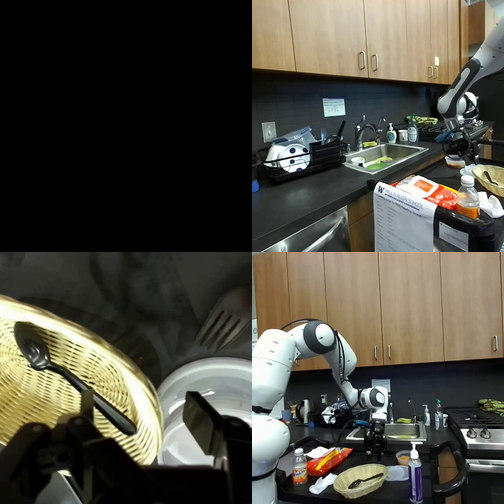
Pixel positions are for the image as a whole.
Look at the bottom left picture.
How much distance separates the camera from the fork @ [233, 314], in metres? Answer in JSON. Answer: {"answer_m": 0.189}
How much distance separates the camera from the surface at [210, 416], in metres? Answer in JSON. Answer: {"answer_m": 0.138}
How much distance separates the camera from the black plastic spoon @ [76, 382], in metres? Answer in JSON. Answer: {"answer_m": 0.234}
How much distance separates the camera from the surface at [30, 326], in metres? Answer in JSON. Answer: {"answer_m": 0.246}
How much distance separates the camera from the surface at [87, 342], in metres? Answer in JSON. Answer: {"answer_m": 0.174}
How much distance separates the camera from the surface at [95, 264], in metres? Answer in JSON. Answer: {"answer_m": 0.206}
